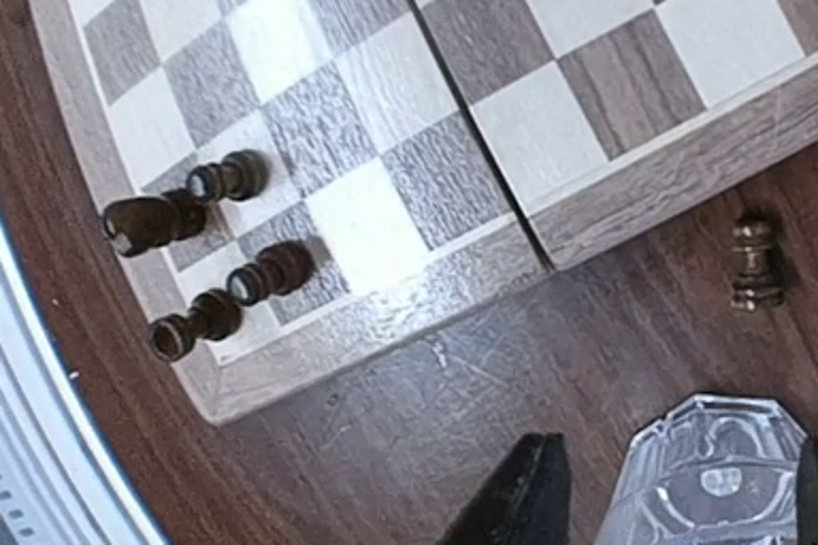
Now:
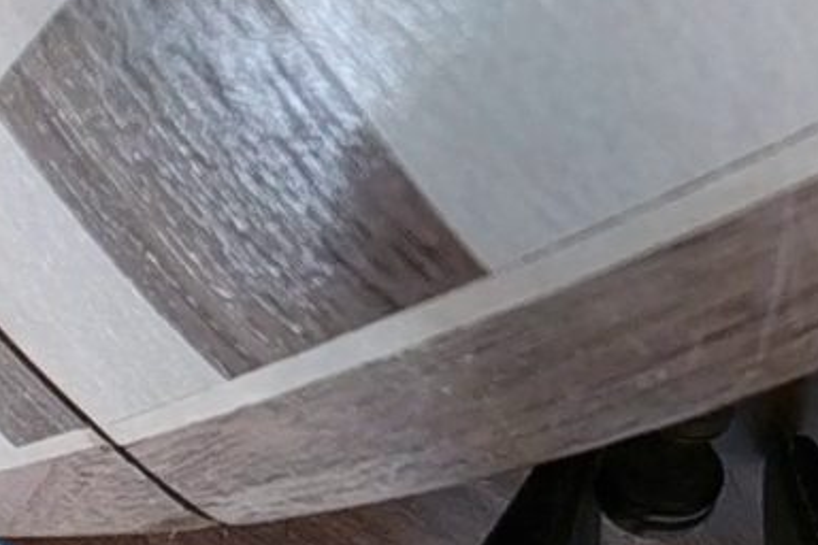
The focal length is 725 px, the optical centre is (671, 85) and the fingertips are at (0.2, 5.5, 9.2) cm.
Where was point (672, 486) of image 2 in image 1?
[752, 250]
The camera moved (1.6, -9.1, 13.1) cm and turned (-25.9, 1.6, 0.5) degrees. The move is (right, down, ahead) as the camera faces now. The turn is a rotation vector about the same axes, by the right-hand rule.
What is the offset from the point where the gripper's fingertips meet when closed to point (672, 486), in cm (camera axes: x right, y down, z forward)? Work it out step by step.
Match in image 1: (752, 250)
Lens distortion: noticeable, but triangulation still works here
Corrected for the turn = (752, 250) rotated by (25.9, -1.6, -0.5) degrees = (731, -84)
Shift in y = -84 - 486 = -570 px
Pixels from centre = -84 - 85 = -169 px
Depth = (focal length * move down - pixels from centre * move ahead) / shift = (725 * (-9.1) - (-169) * 13.1) / (-570) = (-6597.5 - (-2213.9)) / (-570) = -4383.6 / (-570) = 7.7 cm
Right of the camera: about 0.0 cm
Down from the camera: about 4.8 cm
From the fingertips = (right, down, depth) - fingertips = (0.0, 4.8, 7.7) - (0.2, 5.5, 9.2) = (-0.2, -0.7, -1.5) cm
Would closing now pinch that exact spot? maybe
